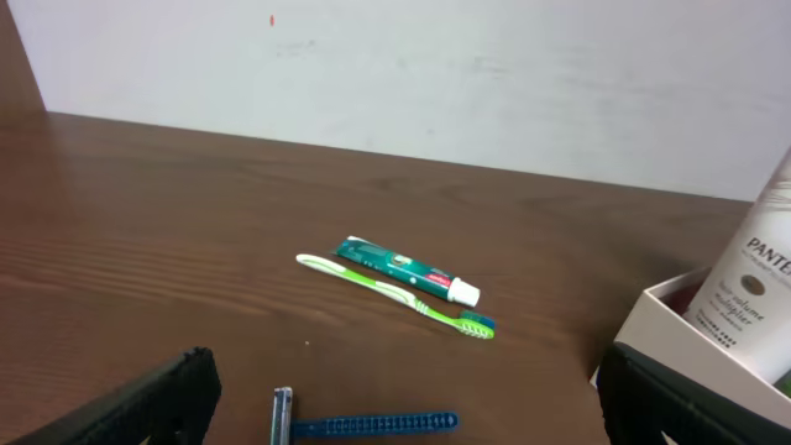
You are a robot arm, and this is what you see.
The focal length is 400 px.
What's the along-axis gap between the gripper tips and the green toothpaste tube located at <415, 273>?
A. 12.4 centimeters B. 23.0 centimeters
B
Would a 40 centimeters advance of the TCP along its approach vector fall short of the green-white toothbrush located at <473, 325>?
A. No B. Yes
A
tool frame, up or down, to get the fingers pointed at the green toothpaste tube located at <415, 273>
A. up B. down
B
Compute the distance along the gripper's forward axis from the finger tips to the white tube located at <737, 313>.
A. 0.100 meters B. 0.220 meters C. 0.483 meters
A
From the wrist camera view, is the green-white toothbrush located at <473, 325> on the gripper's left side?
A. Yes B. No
B
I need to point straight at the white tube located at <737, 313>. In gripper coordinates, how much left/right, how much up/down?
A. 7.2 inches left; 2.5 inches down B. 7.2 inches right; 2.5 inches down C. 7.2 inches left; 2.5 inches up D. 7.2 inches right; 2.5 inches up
B
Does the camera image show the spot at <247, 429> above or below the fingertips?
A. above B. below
B
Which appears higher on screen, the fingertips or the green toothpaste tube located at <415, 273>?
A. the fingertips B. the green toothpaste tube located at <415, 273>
B
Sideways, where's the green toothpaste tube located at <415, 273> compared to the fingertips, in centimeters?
1.5 centimeters right.
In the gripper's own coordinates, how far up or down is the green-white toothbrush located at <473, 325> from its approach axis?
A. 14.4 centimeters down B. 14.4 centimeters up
A
